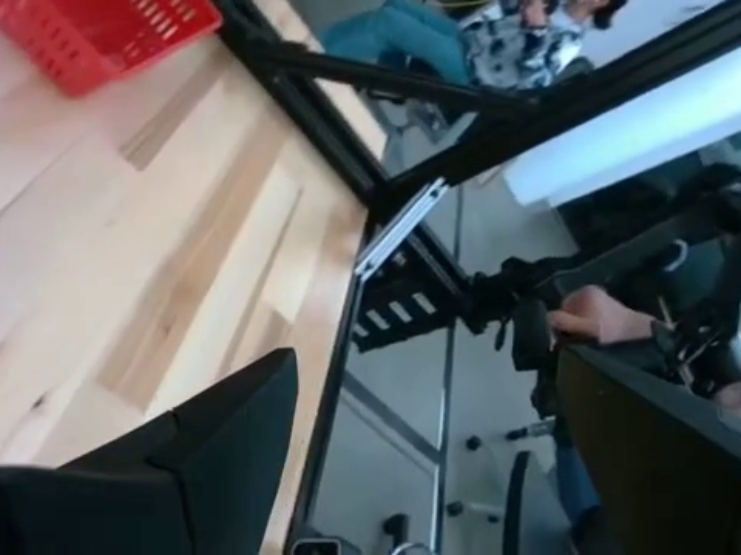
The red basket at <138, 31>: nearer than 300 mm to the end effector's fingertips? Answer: no
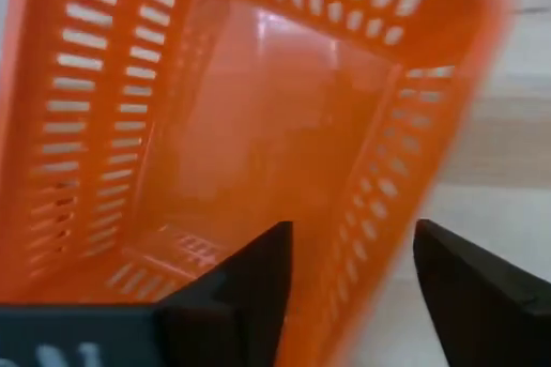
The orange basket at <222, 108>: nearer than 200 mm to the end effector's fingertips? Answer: yes
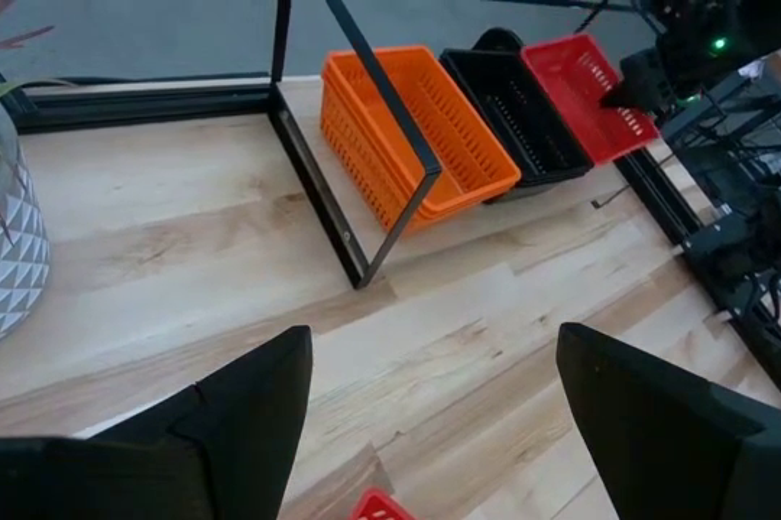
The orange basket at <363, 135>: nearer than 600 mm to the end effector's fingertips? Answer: yes
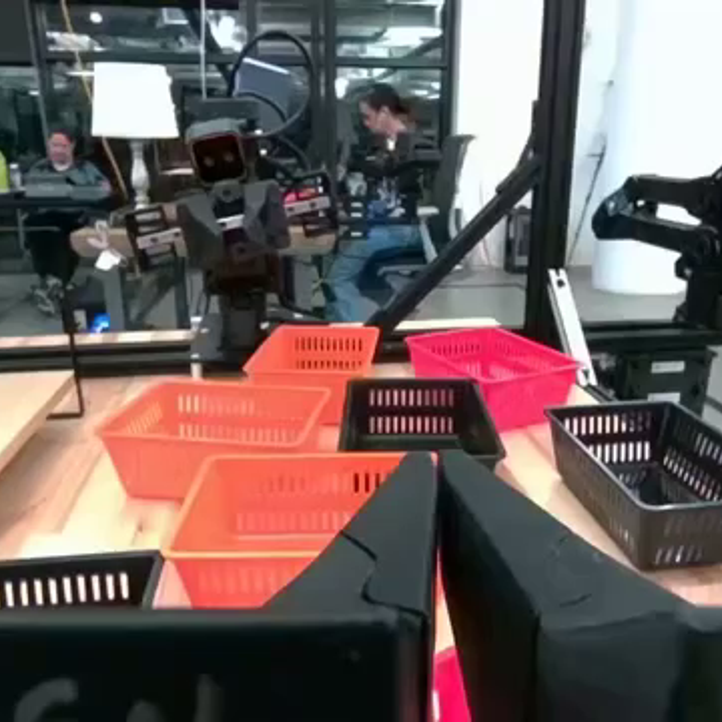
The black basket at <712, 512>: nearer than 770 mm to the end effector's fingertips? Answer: yes
